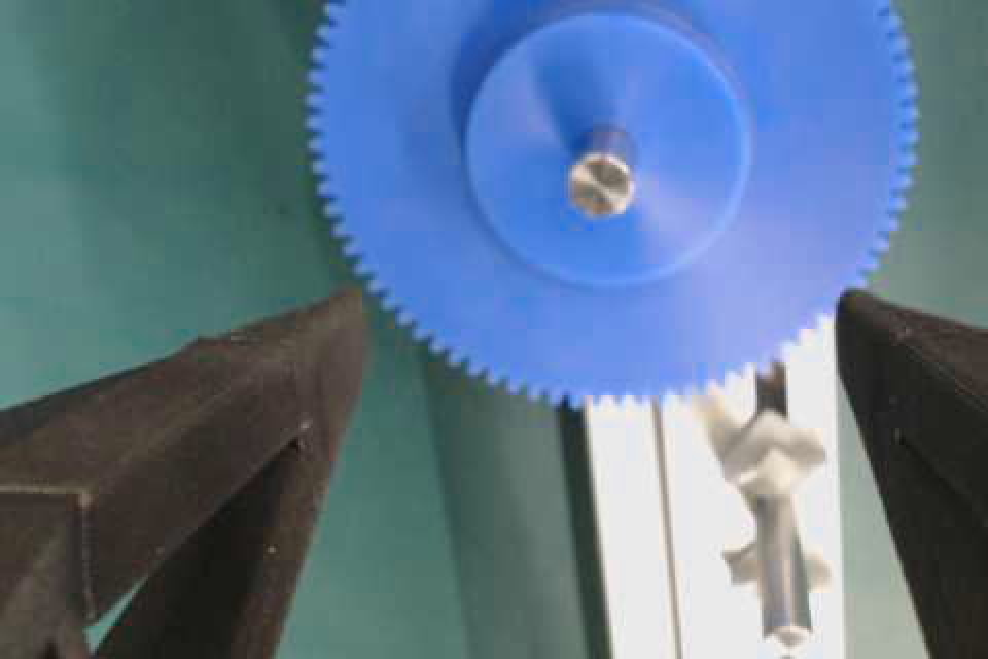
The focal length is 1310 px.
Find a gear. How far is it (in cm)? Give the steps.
Location: (614, 77)
Opposite edges: (312, 133), (911, 87)
Apparent span = sqrt((911 - 312)^2 + (133 - 87)^2) = 601 px
Physical span: about 11.7 cm
Depth = focal length * physical span / apparent span = 1310 * 11.7 / 601 = 25.5 cm
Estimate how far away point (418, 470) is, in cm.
34.6
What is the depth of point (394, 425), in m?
0.341
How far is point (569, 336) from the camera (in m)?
0.270
